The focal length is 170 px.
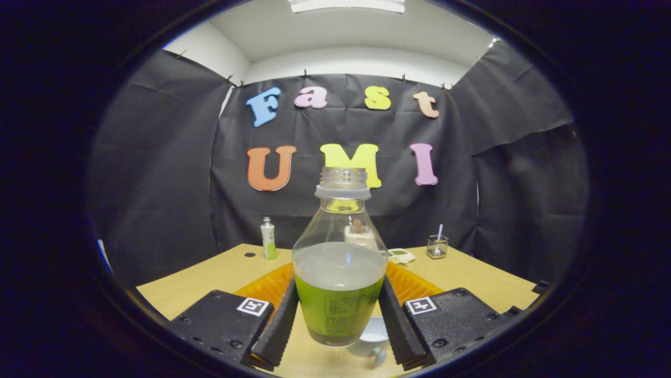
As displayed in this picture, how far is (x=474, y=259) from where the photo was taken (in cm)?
47.9

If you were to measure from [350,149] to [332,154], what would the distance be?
0.112m

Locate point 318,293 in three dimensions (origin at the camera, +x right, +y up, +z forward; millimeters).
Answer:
(-13, -70, 84)

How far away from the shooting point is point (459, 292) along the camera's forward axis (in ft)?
0.201

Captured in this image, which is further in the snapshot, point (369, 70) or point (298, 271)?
point (369, 70)

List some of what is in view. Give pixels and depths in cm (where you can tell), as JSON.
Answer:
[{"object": "small white-and-green bottle", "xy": [268, 238], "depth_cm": 64.4}, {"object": "table", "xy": [209, 275]}, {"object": "white cup", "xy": [373, 336]}, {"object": "square black-and-white marker", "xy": [253, 306], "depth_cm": 5.9}, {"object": "wire holder", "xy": [437, 246]}, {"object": "uncapped juice bottle", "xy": [339, 262], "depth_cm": 8.8}]

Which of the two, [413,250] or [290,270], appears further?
[413,250]

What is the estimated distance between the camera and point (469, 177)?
0.903 metres

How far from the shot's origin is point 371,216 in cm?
89.4

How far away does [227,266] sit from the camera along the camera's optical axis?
482 millimetres

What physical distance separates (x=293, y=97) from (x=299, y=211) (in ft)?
2.949

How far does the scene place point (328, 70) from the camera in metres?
1.019

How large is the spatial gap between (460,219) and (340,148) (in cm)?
92.7

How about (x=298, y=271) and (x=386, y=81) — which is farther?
(x=386, y=81)

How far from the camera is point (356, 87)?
3.283 feet

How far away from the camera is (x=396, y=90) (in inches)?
39.74

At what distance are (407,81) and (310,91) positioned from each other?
0.816m

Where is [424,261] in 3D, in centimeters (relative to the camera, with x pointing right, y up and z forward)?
(35.6, -33.3, 59.6)
